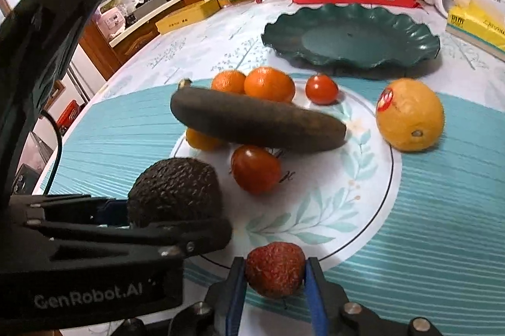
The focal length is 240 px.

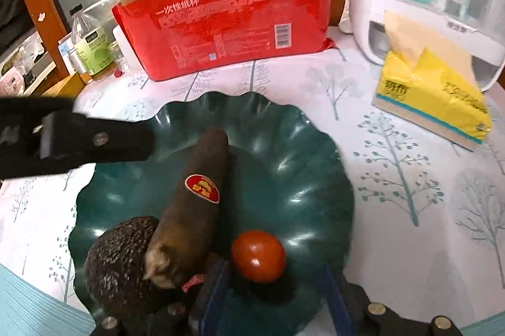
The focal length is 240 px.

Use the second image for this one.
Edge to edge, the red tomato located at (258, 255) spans 0.034m.
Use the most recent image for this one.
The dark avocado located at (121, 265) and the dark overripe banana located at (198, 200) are 0.060m apart.
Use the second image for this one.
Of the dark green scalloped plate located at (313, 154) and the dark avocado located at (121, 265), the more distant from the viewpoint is the dark green scalloped plate.
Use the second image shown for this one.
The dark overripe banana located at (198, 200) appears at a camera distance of 0.135m.
